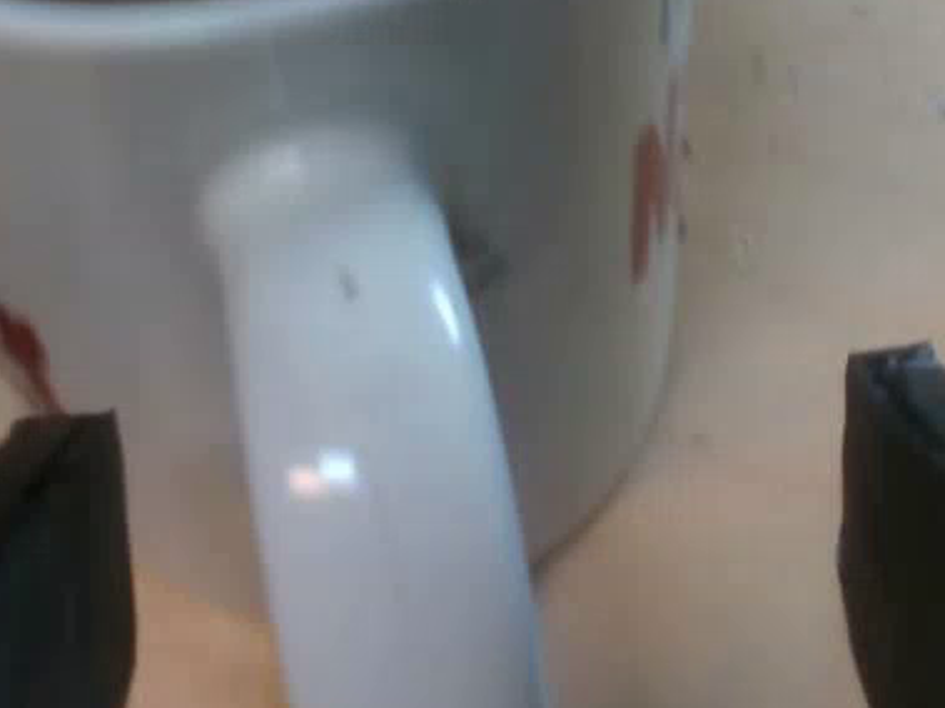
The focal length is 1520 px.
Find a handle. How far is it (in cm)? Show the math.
Position in the image: (380, 472)
Endpoints: (246, 458), (494, 414)
Apparent span = √((494 - 246)² + (458 - 414)²) = 252 px
Real span ≈ 1.6 cm
Depth = focal length × real span / apparent span = 1520 × 1.6 / 252 = 9.7 cm
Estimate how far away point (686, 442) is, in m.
0.185
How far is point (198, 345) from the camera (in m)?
0.124
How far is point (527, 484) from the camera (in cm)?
15.9
